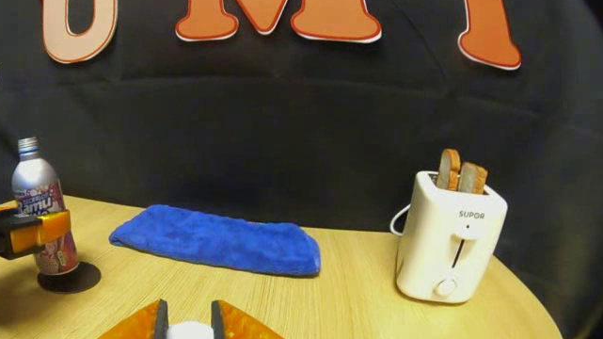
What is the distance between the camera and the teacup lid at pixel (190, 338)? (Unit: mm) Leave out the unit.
108
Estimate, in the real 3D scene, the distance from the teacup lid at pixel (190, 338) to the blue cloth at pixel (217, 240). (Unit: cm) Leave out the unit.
39.2
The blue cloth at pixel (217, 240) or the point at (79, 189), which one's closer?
blue cloth at pixel (217, 240)
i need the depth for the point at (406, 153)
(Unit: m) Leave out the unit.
0.540
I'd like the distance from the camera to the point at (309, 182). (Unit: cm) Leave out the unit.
57.7
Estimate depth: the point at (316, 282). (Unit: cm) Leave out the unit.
42.4
